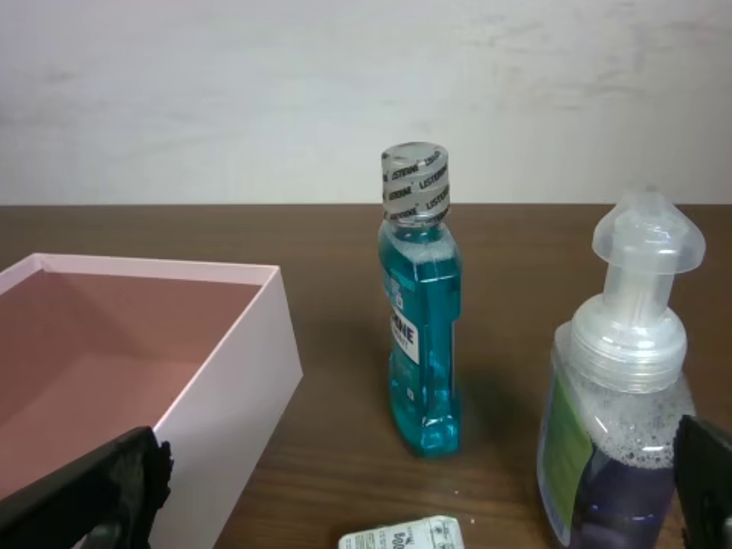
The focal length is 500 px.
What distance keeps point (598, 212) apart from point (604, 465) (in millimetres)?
451

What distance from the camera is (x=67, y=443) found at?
0.33 metres

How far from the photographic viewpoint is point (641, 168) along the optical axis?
552 mm

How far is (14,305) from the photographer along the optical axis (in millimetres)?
353

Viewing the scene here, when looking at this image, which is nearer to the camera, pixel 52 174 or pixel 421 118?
pixel 421 118

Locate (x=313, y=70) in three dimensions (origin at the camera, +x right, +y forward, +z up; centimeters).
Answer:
(-5.9, 57.0, 23.4)

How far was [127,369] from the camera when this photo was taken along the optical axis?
0.39 metres

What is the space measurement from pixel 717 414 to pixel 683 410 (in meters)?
0.17

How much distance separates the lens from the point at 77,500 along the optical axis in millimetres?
74

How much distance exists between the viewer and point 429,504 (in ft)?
0.87

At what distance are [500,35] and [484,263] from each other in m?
0.24

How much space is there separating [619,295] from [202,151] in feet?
1.95

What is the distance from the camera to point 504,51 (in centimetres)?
51.8

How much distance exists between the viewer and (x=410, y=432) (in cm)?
28.8

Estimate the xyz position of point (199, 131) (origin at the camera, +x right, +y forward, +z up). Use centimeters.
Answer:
(-21.0, 64.0, 18.1)

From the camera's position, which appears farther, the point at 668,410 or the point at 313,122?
the point at 313,122

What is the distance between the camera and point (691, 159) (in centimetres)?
53.5

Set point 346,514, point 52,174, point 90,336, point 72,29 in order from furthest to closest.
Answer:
point 52,174 → point 72,29 → point 90,336 → point 346,514

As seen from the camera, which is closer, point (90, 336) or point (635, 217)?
point (635, 217)

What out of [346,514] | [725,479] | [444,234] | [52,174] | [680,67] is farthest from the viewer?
[52,174]

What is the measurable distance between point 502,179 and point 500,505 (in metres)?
0.42

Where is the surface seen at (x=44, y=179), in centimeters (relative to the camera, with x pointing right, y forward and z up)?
(-45.3, 72.7, 13.5)

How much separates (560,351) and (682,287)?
29.3cm
